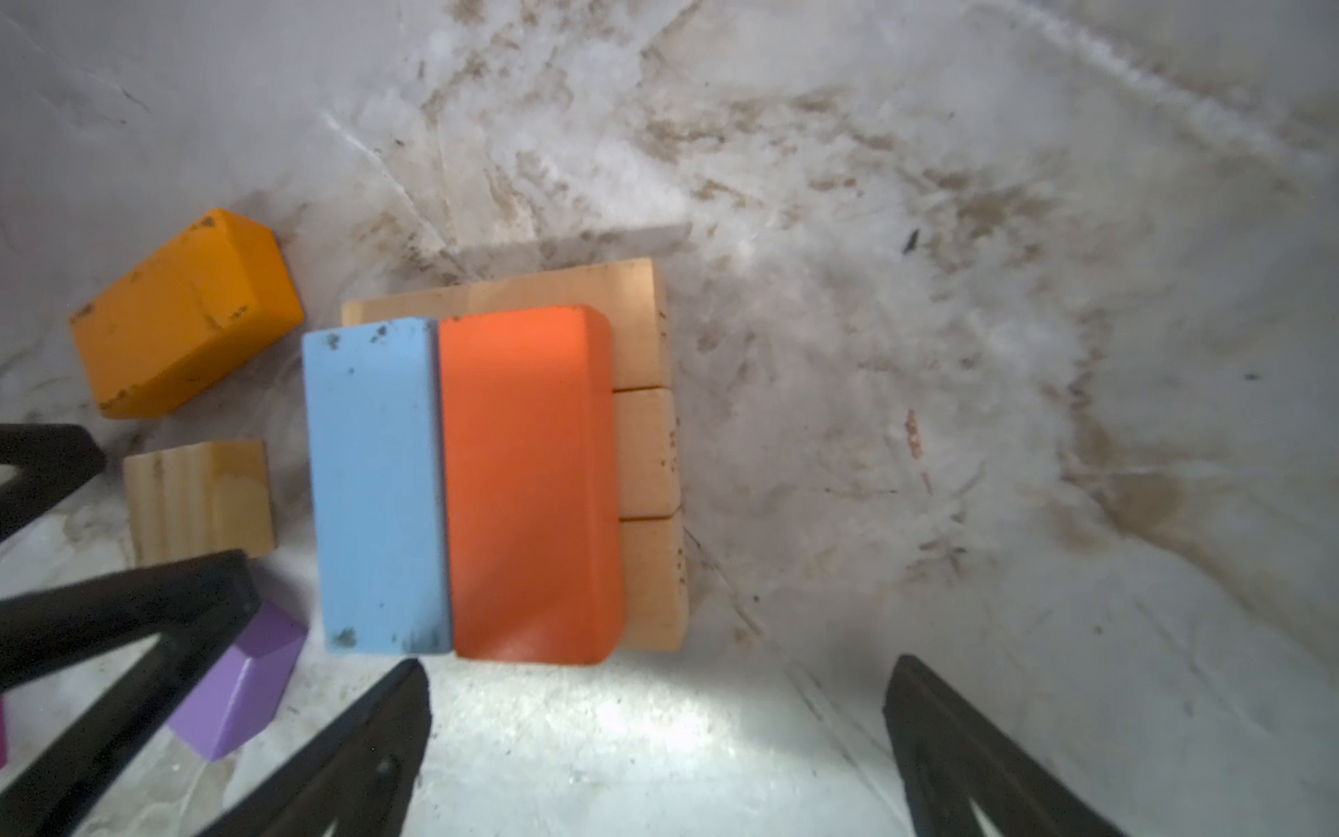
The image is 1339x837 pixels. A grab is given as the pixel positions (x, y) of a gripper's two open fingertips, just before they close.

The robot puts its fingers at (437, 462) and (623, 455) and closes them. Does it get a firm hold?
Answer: No

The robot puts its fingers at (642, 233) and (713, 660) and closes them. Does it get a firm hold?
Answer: Yes

